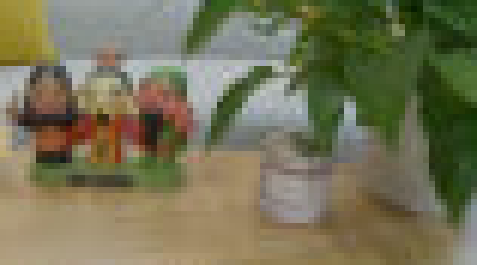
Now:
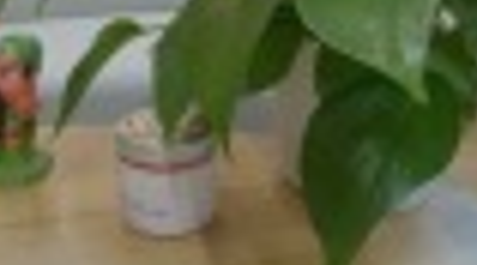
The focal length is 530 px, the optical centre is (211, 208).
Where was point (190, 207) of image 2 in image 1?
[318, 204]
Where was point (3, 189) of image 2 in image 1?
[156, 189]
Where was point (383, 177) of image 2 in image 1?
[474, 168]
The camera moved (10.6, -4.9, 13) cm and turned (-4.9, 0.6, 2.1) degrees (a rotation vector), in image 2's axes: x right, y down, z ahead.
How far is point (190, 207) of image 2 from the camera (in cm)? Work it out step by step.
In image 1: (318, 204)
Lens distortion: small
Corrected for the turn = (318, 204) rotated by (4.9, -0.6, -2.1) degrees = (312, 155)
Shift in x = 312 - 190 = 122 px
Pixels from centre = 312 - 211 = 101 px
Depth = (focal length * move right - pixels from centre * move ahead) / shift = (530 * 10.6 - 101 * 13) / 122 = (5618 - 1313) / 122 = 4305 / 122 = 35.3 cm
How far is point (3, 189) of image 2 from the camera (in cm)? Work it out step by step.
In image 1: (156, 189)
Lens distortion: too large to triangulate
Depth by eye: about 41.8 cm
